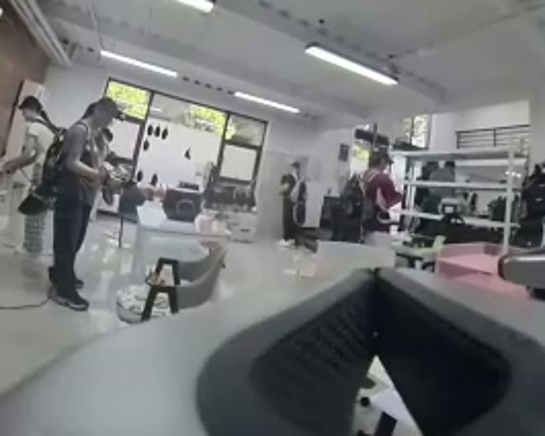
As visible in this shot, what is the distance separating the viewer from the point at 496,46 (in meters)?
2.244

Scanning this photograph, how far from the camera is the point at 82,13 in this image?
352.4 centimetres

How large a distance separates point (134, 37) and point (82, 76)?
5.790 ft

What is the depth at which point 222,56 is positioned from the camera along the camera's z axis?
14.005ft

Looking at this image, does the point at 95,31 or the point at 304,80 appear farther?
the point at 304,80

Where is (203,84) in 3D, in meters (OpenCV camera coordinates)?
(-1.255, -2.177, 5.042)

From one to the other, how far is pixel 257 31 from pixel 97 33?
7.675 feet

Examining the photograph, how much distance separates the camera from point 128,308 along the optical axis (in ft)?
5.213

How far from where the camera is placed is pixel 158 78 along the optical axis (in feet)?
16.198

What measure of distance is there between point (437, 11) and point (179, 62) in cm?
384.4

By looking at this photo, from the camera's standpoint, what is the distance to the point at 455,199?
3482mm

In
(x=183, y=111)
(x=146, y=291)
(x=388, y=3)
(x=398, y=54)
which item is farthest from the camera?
(x=183, y=111)

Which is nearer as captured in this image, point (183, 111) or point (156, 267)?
point (156, 267)

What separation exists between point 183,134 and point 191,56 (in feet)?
4.788

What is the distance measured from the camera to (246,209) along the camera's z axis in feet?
18.697

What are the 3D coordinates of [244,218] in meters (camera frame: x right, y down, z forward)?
(-0.487, 0.005, 5.711)

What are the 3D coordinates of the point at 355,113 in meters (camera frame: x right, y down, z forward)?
(1.333, -1.699, 4.771)

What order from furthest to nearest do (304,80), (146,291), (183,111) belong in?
(183,111) → (304,80) → (146,291)

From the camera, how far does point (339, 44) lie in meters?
3.055

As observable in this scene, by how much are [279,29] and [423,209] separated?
295.6 cm

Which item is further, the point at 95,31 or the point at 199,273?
the point at 95,31

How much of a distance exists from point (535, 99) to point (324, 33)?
8.869 feet

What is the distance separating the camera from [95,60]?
4.944 meters
